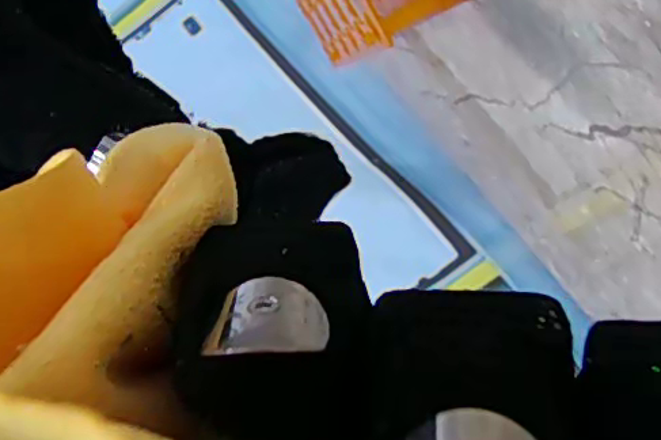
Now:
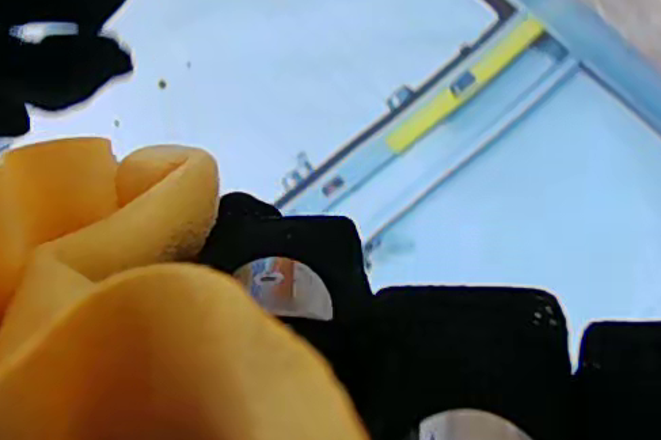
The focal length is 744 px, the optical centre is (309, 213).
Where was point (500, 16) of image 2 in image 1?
[459, 256]
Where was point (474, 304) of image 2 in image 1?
on the gripper
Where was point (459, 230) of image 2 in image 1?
out of view
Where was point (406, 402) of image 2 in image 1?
on the gripper
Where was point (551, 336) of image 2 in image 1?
on the gripper
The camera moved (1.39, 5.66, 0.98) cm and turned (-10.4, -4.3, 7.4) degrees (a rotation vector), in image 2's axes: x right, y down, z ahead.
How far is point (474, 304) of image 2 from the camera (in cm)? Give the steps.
Same point in image 1: it moves with the camera, so can't triangulate
Estimated depth: about 8.0 cm
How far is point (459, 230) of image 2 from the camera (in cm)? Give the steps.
Same point in image 1: out of view, so can't triangulate
Estimated depth: about 50.7 cm
